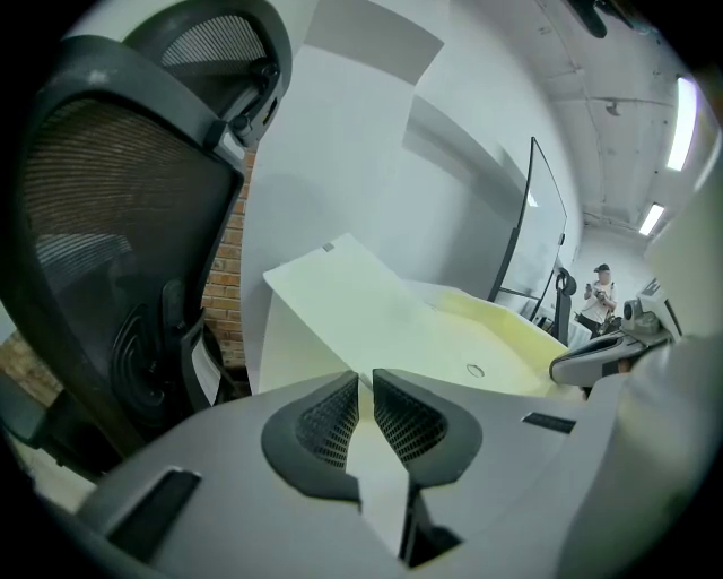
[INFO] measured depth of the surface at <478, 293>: 118.6 centimetres
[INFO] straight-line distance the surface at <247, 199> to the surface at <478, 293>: 149.0 centimetres
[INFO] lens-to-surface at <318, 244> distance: 48.8 centimetres
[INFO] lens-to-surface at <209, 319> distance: 59.7 centimetres
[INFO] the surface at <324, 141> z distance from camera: 37.9 centimetres
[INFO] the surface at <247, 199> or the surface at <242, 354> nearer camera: the surface at <247, 199>
